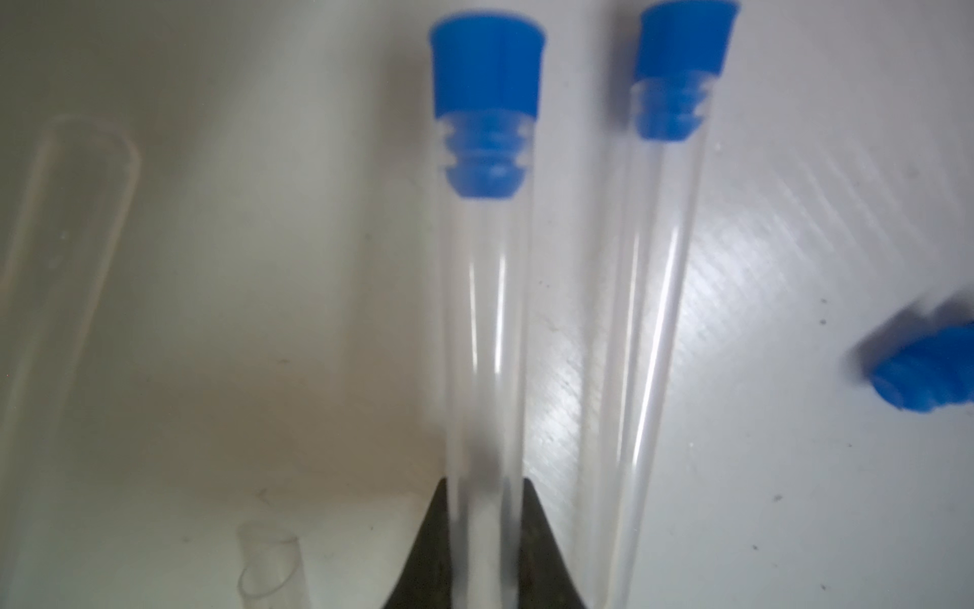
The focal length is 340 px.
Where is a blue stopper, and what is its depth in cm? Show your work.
Location: (685, 39)
Edge pixels: (636, 63), (721, 73)
Size in pixels = √((721 − 636)² + (73 − 63)²) = 86 px
True size ≈ 1.7 cm
Depth = focal length × true size / size in pixels = 340 × 1.7 / 86 = 6.7 cm
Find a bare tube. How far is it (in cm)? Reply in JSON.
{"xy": [82, 178], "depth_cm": 7.3}
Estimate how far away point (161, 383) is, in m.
0.09
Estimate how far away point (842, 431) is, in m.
0.10
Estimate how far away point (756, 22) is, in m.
0.07
